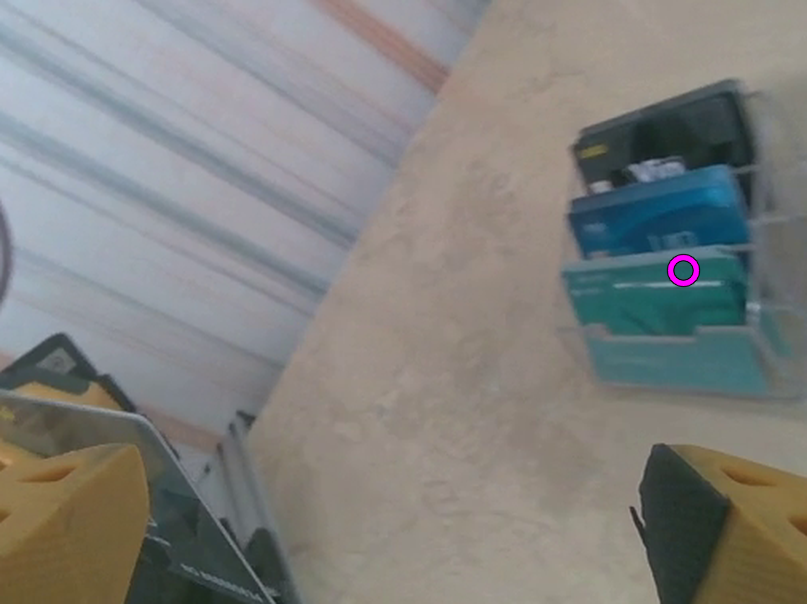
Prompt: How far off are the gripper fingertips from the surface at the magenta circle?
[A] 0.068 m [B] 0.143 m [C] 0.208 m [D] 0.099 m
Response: C

